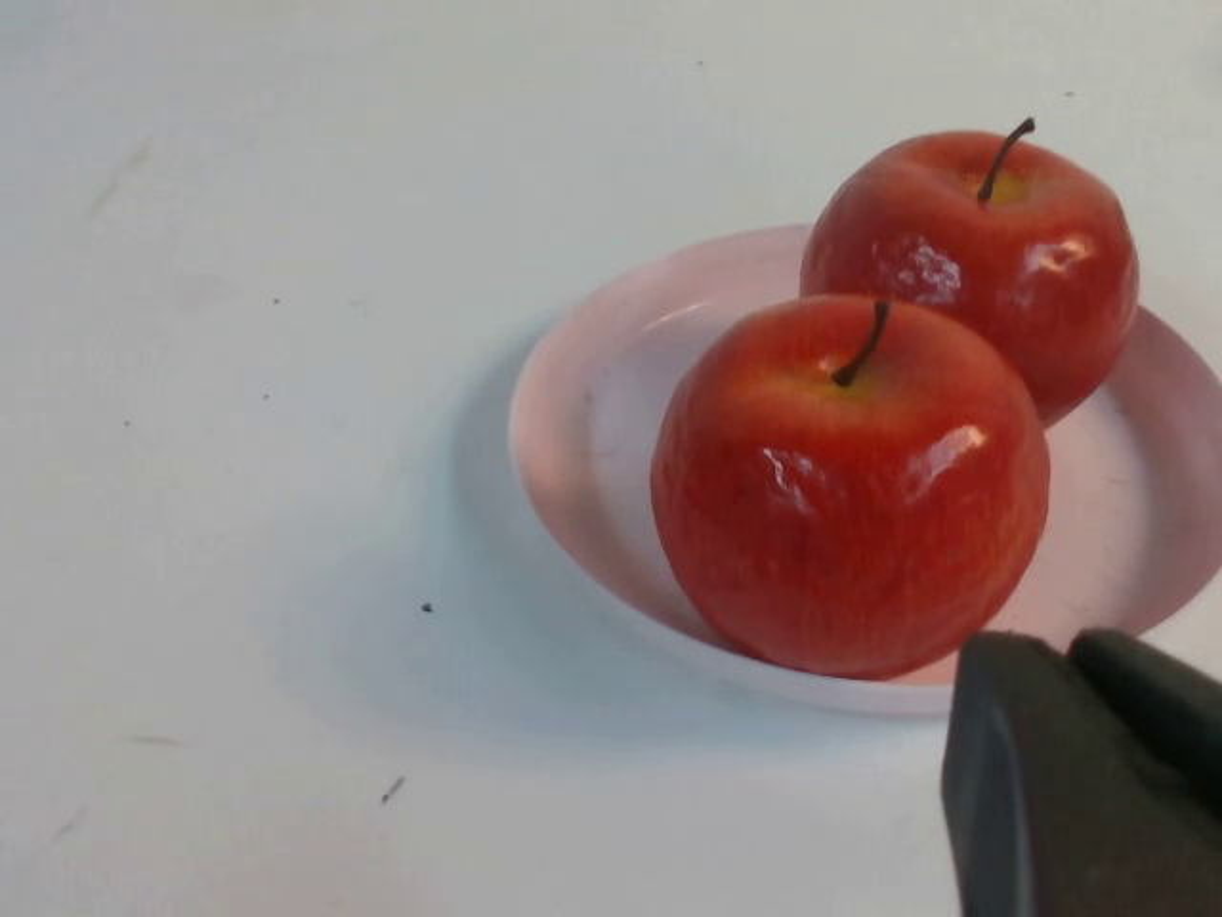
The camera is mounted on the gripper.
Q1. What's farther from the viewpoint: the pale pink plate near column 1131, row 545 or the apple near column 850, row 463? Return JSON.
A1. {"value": "pale pink plate"}

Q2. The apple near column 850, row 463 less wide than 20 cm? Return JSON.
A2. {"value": true}

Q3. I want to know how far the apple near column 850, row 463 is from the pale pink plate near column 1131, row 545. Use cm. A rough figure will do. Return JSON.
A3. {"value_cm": 12}

